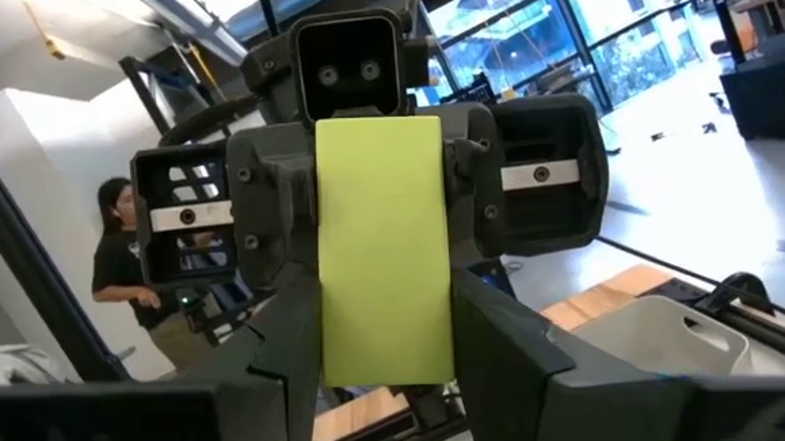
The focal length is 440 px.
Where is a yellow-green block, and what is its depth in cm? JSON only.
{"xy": [383, 229], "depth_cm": 9.9}
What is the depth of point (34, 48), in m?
3.380
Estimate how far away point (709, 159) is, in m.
2.915
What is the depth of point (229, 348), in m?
0.068
